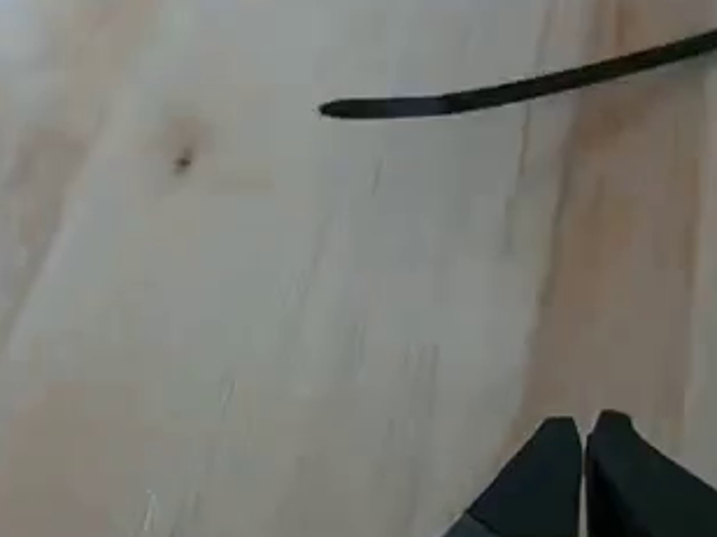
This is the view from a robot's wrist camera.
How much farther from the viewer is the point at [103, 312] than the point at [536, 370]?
approx. 2.2 centimetres
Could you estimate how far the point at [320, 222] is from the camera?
approx. 16.3 centimetres
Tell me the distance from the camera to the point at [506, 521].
approx. 7.0 centimetres
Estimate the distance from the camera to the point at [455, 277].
approx. 15.2 centimetres
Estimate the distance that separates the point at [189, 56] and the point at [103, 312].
approx. 6.6 centimetres
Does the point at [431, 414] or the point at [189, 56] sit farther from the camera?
the point at [189, 56]
